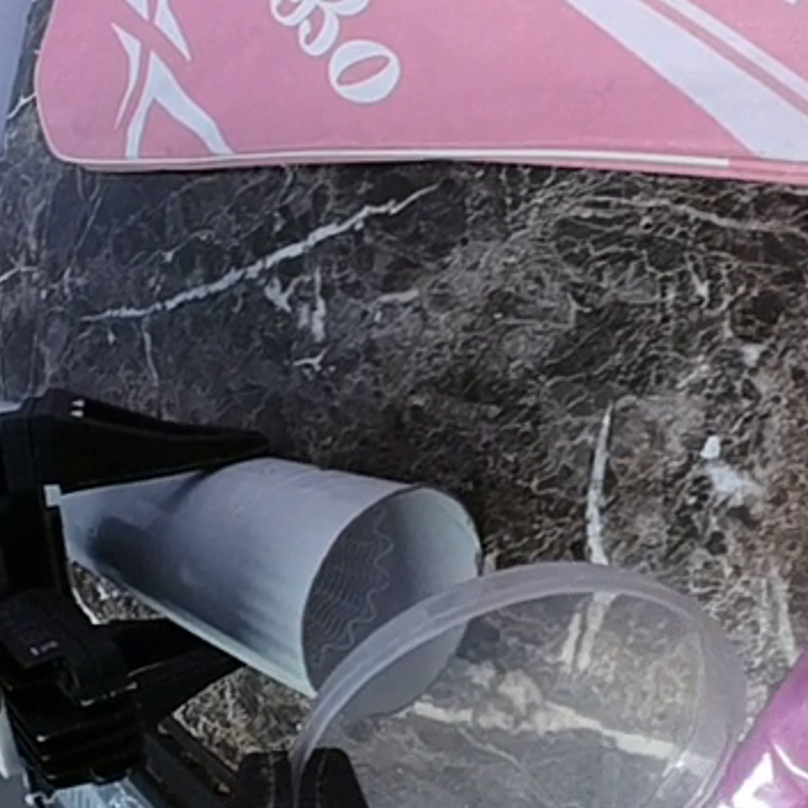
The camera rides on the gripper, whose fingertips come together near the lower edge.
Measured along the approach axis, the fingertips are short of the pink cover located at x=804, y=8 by 10.7 centimeters.
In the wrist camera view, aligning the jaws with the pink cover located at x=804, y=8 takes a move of 12.1 centimeters right and 10.5 centimeters up.
